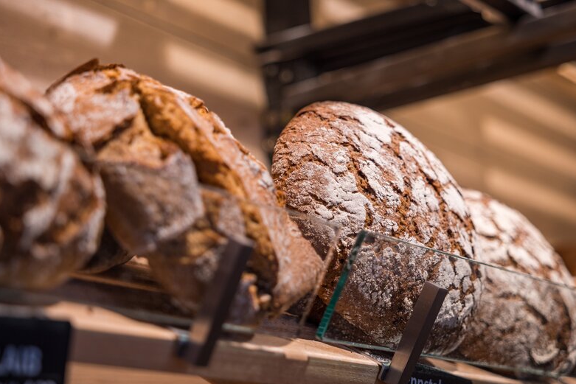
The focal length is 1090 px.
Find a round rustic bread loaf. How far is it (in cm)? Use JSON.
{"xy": [213, 154], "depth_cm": 86.0}
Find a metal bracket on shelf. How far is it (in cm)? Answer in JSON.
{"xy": [216, 304], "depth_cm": 81.4}
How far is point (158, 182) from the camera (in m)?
0.794
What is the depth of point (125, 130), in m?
0.857
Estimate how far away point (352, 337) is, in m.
1.009
